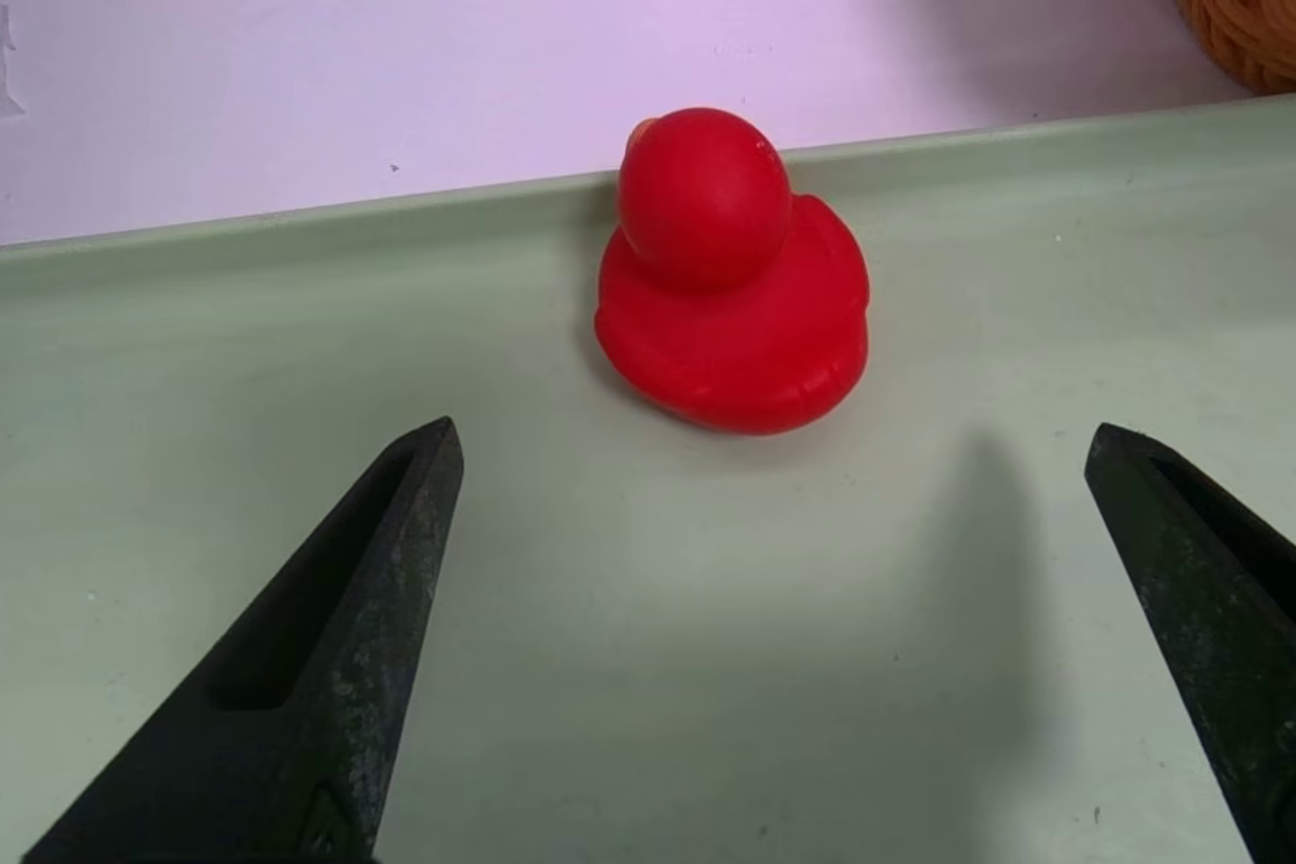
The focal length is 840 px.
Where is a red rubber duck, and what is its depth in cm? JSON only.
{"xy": [727, 286], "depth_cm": 13.4}
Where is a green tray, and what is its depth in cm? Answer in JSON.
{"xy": [140, 416], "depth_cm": 15.9}
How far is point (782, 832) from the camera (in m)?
0.133
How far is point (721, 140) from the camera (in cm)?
12.5
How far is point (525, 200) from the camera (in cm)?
16.0
